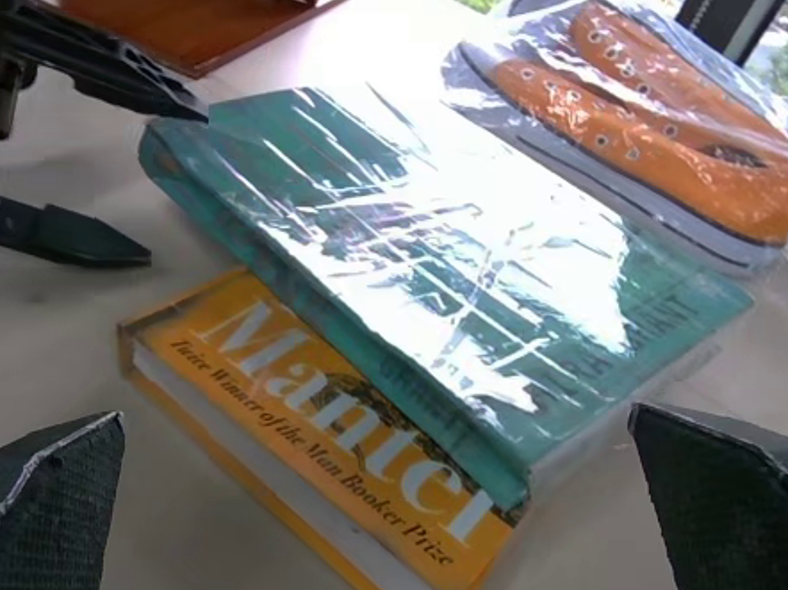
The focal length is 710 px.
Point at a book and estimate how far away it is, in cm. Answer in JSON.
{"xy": [280, 410], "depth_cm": 24.4}
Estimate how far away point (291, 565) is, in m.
0.22
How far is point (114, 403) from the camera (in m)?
0.25
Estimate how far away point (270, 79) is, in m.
0.47
